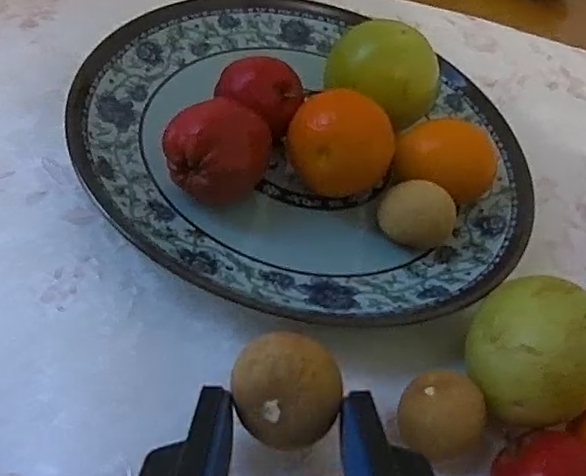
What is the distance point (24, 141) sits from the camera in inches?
7.00

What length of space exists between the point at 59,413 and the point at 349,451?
7.5cm

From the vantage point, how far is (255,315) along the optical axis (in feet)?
0.508

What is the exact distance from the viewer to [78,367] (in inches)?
5.23

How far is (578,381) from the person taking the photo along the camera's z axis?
12.6 centimetres

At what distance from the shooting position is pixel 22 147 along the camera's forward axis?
0.176m

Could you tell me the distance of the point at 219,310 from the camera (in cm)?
15.3

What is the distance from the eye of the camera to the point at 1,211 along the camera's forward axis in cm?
15.7

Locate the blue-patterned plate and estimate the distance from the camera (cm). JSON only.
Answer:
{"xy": [127, 186], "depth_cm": 16.2}

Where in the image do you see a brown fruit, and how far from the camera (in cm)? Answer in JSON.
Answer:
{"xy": [288, 388], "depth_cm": 11.3}

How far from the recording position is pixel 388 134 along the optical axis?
173mm

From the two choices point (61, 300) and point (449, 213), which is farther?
point (449, 213)

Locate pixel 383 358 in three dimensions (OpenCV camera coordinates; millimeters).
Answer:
(27, 35, 155)

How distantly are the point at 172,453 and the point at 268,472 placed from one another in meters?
0.044

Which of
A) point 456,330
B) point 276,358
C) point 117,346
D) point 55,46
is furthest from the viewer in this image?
point 55,46

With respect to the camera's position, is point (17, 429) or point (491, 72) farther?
point (491, 72)

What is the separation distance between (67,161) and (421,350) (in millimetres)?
134

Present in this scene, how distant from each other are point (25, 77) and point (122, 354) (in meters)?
0.135

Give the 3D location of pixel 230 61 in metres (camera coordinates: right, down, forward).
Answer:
(-0.027, -0.077, 0.224)
